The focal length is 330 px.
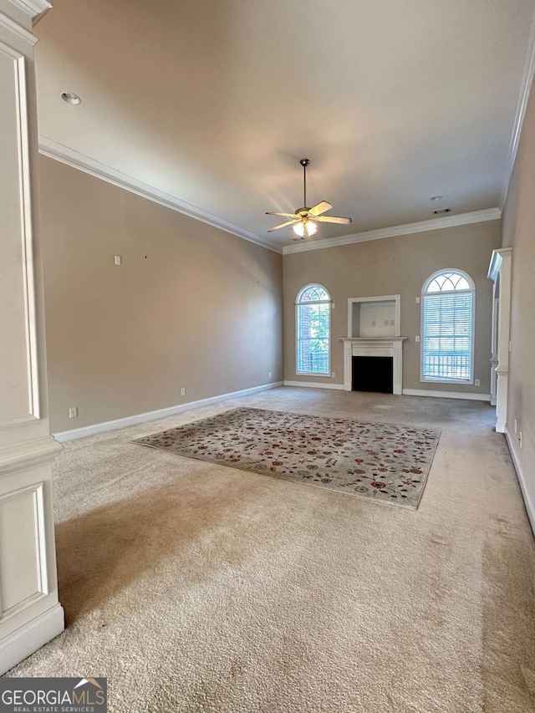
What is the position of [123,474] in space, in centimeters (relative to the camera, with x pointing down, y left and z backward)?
(110, 135, -308)

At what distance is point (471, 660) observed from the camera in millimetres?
1278

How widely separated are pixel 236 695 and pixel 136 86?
13.8ft

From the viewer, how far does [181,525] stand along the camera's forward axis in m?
2.24

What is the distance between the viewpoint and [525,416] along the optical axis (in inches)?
105

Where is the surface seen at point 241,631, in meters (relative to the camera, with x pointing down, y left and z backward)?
(1.19, 0.11, -1.42)

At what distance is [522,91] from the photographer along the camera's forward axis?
305cm

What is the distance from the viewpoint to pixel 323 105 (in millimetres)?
3232

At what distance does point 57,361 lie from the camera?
396 cm

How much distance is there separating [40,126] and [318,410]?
5251mm

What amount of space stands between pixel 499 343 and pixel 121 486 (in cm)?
461

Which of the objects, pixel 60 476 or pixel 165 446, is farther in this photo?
pixel 165 446

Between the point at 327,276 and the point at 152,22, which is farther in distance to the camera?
the point at 327,276

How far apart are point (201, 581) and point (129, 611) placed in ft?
1.14

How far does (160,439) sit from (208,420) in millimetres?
1064

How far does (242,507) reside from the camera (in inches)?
97.0

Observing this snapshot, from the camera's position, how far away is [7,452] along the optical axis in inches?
48.5

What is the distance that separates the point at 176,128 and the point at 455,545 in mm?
4471

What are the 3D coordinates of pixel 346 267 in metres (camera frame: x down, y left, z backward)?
(-2.09, -1.84, -7.70)

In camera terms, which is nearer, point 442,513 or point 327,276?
point 442,513

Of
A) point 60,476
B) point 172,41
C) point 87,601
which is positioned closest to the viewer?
point 87,601

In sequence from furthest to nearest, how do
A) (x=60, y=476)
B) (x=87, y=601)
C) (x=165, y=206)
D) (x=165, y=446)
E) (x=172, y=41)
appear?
(x=165, y=206) → (x=165, y=446) → (x=60, y=476) → (x=172, y=41) → (x=87, y=601)

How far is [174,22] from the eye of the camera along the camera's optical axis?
2.37 meters
